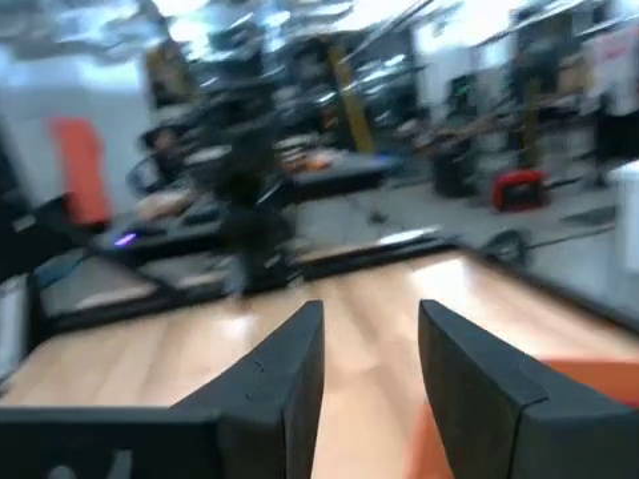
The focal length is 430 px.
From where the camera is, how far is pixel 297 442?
69mm

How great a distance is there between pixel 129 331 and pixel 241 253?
20.5 cm

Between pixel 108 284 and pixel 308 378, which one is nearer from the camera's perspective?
pixel 308 378

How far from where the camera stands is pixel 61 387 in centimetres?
52.6

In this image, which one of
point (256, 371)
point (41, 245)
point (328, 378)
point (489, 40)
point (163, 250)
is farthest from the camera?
point (489, 40)

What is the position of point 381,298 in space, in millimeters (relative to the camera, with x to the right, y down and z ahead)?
(92, 88, 636)

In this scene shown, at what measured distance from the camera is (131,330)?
662 mm

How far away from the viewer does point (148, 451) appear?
0.035m

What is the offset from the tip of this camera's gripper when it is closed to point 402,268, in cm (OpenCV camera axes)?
(12.9, 3.0, 63.2)

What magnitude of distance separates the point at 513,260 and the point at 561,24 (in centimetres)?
465.5

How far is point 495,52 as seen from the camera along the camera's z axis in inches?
177.94

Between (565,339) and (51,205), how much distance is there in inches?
30.31

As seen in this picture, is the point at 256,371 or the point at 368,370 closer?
the point at 256,371

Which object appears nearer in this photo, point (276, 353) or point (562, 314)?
point (276, 353)

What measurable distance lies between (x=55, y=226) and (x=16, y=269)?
81 millimetres

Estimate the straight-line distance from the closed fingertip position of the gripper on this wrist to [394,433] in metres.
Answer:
0.304

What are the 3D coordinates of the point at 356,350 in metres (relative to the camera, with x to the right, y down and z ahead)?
(0.044, 0.132, 0.512)

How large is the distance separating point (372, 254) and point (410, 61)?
14.889ft

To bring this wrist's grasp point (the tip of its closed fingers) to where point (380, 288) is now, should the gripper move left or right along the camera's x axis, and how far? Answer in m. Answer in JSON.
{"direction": "right", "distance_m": 0.081}

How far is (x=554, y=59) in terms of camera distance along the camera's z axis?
4168mm

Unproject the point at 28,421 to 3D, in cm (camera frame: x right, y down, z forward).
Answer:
(-2.3, 1.4, 3.4)

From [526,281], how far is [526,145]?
4.183 metres

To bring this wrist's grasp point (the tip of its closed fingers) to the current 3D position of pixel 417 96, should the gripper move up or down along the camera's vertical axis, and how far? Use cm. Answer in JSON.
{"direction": "up", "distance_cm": 163.1}

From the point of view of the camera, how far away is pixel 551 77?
4.148m

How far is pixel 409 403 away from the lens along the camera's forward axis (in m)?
0.403

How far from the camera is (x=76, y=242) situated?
70.5 centimetres

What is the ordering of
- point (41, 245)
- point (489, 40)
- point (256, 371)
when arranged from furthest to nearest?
point (489, 40), point (41, 245), point (256, 371)
